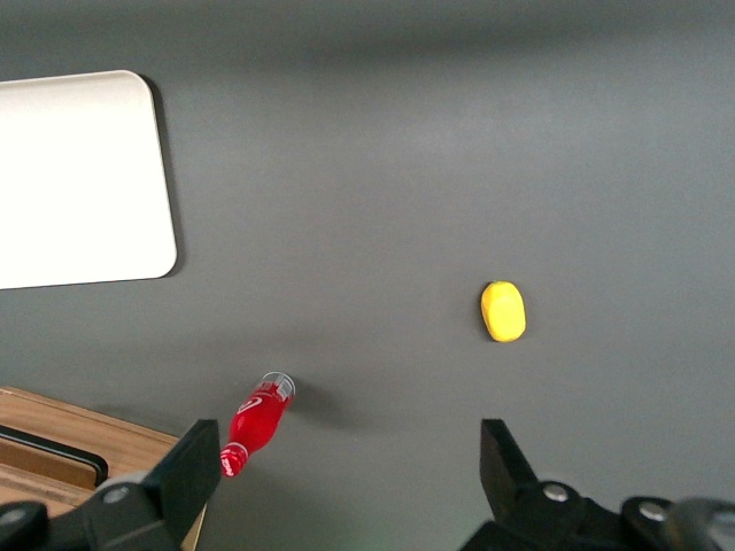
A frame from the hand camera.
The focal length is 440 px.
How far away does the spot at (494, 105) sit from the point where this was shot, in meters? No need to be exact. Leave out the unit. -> 0.56
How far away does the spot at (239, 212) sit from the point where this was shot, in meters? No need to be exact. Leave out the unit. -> 0.59
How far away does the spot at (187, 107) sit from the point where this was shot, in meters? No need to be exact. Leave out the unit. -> 0.57
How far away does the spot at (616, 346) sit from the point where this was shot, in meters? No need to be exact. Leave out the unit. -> 0.61
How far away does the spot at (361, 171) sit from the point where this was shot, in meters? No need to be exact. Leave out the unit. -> 0.58
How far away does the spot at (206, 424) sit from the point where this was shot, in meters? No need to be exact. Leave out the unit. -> 0.13
